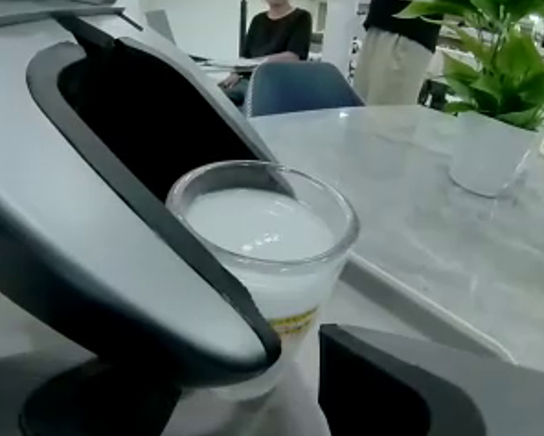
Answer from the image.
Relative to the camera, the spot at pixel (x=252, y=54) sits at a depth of 65 inches.
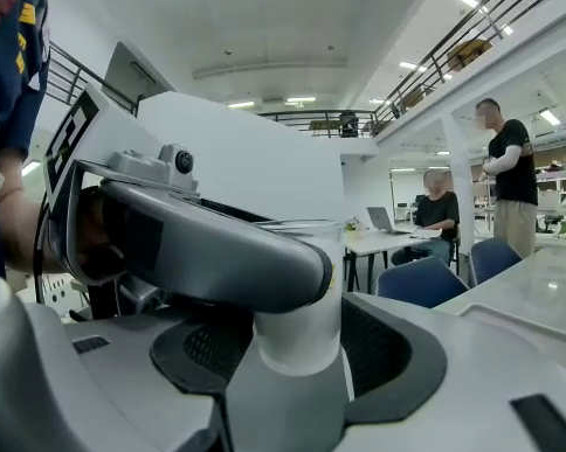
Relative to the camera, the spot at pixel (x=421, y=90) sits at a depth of 96 inches.
